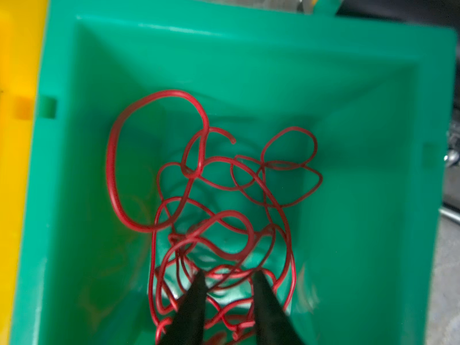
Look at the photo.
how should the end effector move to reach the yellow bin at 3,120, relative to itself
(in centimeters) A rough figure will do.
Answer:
left 7 / up 7 / back 0
